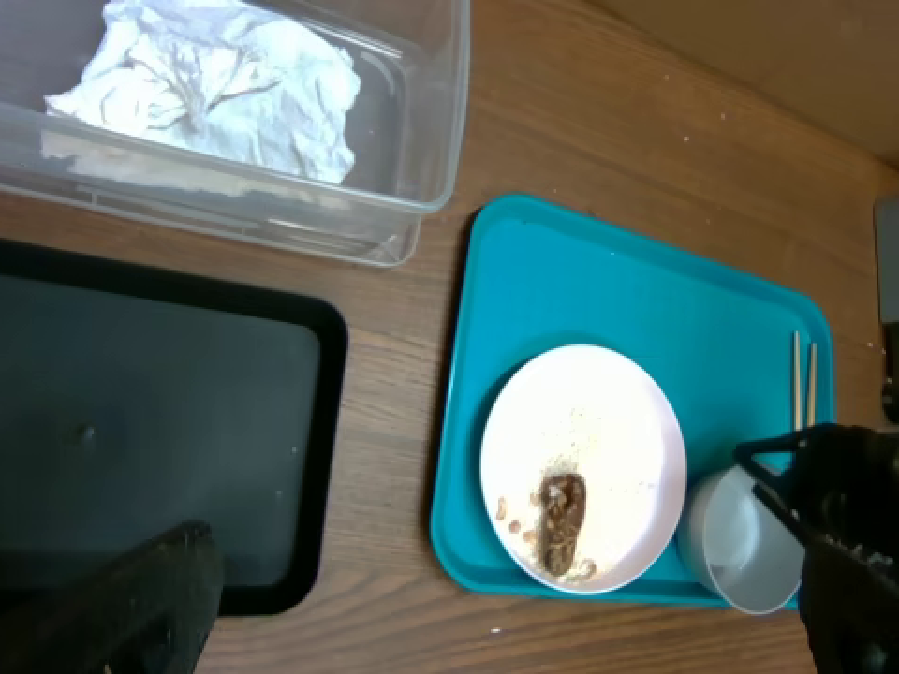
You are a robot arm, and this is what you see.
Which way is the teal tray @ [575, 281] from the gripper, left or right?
right

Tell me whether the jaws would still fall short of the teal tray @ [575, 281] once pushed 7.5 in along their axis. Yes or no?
yes

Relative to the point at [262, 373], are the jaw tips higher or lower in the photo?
lower

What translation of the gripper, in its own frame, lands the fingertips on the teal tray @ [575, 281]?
2.1 in to the right, 4.4 in down and 16.4 in forward

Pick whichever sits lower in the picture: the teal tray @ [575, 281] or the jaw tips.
the jaw tips

